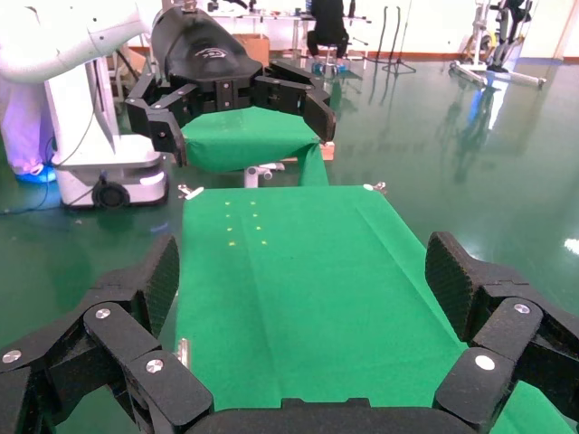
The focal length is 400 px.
Compare the depth of pixel x=119, y=148 and pixel x=399, y=124. Which is farther?
[a] pixel x=119, y=148
[b] pixel x=399, y=124

[b]

Pixel x=284, y=268 from pixel x=574, y=232, distance?
[a] 1.92 metres
[b] 0.93 metres

[a]

Which is at a greater distance from the camera, pixel x=29, y=301 or pixel x=284, y=268?
[a] pixel x=29, y=301
[b] pixel x=284, y=268

[a]

how far between pixel x=247, y=293 and pixel x=365, y=120
[a] 5.35 metres
[b] 1.55 metres
[c] 2.88 metres
[d] 0.84 metres

[c]

How far is pixel x=119, y=148 from pixel x=29, y=301?
[a] 0.91 metres
[b] 0.21 metres
[c] 0.56 metres
[d] 0.34 metres

[a]

Depth estimate for pixel x=247, y=293, please.
[a] 0.78 metres
[b] 0.41 metres

[a]

Let me know the depth of pixel x=574, y=232.
[a] 3.51 metres
[b] 2.07 metres

[b]

